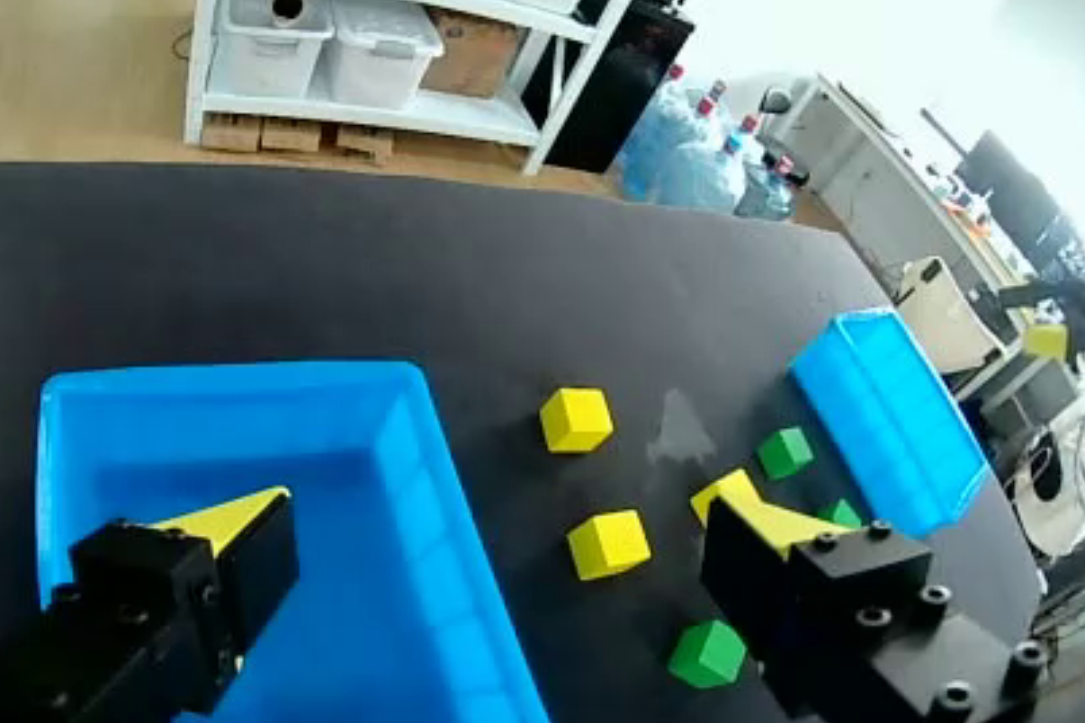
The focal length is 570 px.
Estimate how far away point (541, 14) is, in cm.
142.8
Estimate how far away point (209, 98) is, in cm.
131.4
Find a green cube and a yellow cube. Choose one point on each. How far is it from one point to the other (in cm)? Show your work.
Green cube: pixel (708, 656), depth ≈ 24.5 cm
Yellow cube: pixel (576, 414), depth ≈ 32.7 cm
Difference in the image plane ≈ 14.2 cm
Depth difference = 32.7 - 24.5 = 8.2 cm
Distance = √(difference in the image plane² + depth difference²) = √(14.2² + 8.2²) = 16.4 cm
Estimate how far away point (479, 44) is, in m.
1.623
